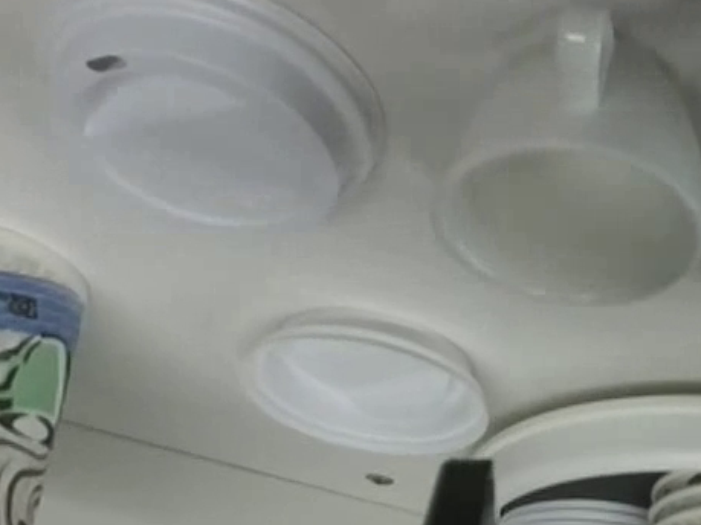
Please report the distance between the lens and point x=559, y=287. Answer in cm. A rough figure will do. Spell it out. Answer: Twenty-seven centimetres
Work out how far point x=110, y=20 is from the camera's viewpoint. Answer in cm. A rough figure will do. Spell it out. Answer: Twenty-nine centimetres
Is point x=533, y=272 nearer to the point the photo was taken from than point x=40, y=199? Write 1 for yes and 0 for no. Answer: 1
